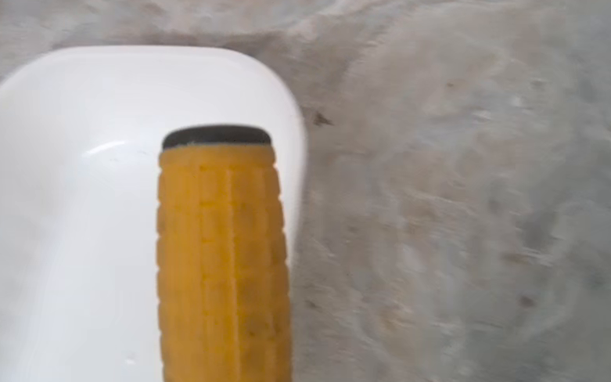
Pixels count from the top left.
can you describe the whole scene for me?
a yellow-orange handle with a grid-like texture and a dark end comes up from the bottom of the view, in front of a white tray with a rounded corner. the tray is on a mottled grey and brownish surface that looks a bit like stone. the picture is slightly blurry.

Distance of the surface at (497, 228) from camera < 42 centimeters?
yes

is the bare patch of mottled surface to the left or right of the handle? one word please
right

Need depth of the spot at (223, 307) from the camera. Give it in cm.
6.6 centimeters

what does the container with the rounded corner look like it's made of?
it looks like it's made of smooth, glossy plastic.

